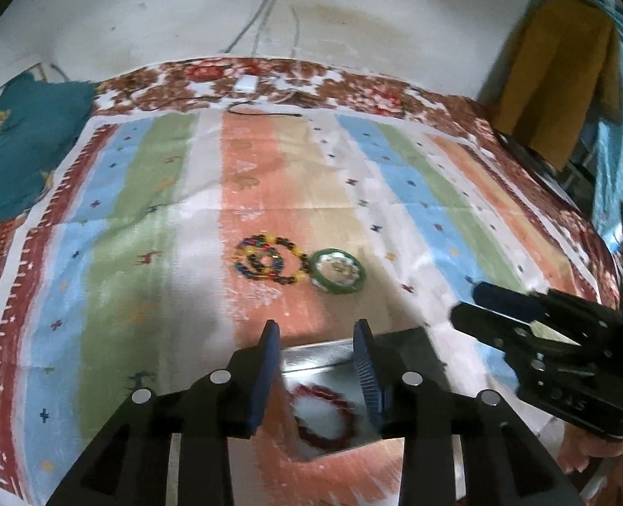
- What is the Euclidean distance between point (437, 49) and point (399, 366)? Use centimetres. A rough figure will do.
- 136 centimetres
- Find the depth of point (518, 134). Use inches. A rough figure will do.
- 36 inches
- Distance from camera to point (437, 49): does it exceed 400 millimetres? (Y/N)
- Y
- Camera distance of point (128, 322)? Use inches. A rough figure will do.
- 9 inches
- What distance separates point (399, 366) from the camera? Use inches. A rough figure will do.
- 3 inches
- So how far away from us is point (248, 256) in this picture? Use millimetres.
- 333 millimetres
